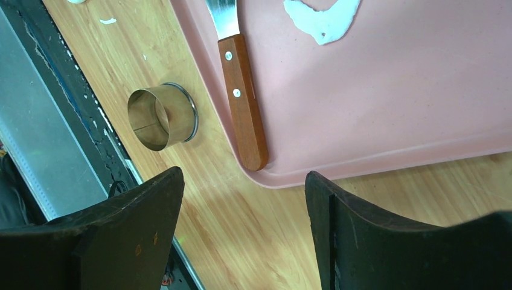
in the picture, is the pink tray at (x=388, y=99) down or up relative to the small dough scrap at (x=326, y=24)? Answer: Down.
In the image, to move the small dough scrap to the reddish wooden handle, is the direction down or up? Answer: Down.
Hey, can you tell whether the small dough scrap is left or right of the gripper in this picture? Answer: Right.
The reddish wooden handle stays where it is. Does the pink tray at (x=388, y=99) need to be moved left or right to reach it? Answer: Left.
